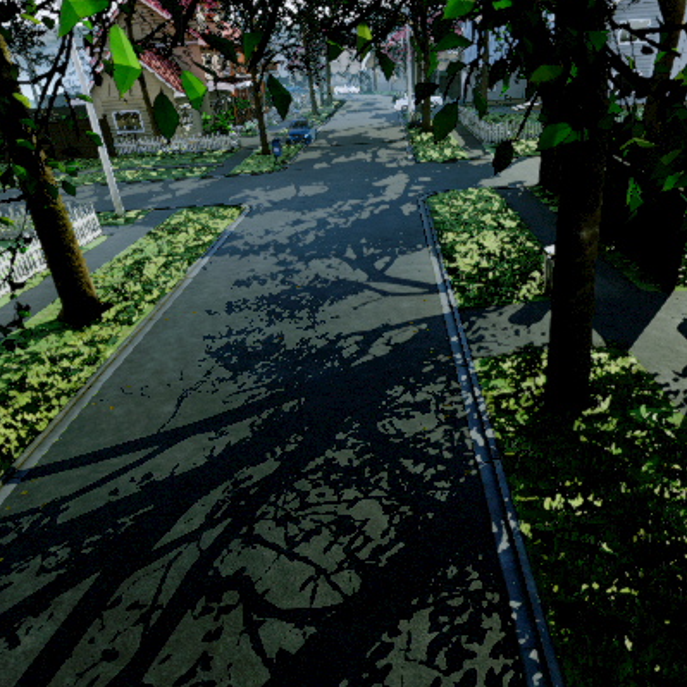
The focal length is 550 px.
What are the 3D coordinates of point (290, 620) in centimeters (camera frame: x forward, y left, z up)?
(548, 54, -286)

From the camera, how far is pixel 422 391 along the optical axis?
925 cm

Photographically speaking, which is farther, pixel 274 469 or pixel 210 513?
pixel 274 469

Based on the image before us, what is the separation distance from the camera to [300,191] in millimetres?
24822

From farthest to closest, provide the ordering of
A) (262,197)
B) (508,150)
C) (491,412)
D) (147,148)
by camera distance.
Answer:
(147,148), (262,197), (491,412), (508,150)

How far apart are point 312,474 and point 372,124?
44.1 metres

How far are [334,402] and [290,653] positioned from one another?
4531 mm

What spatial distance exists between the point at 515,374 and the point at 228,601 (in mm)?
6014

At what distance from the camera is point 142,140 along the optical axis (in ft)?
136

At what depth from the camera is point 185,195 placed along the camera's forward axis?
2609 centimetres

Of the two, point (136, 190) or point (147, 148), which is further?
point (147, 148)

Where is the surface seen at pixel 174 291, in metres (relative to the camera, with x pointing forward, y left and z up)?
(14.75, 4.37, 1.29)

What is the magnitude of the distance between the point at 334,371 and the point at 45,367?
583 cm

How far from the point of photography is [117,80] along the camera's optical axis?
5.54 ft

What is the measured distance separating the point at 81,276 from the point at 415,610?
10.8 metres

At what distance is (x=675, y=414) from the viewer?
7.87 m

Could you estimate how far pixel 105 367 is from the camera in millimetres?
11071

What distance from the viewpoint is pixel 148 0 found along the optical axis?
41.9 meters

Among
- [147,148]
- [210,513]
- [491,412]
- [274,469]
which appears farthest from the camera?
[147,148]

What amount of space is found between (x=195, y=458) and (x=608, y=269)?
1062 centimetres

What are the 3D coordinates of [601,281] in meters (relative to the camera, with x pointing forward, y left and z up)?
(12.63, -5.97, 1.39)

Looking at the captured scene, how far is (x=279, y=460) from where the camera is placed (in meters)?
7.89

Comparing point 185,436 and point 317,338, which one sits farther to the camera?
point 317,338
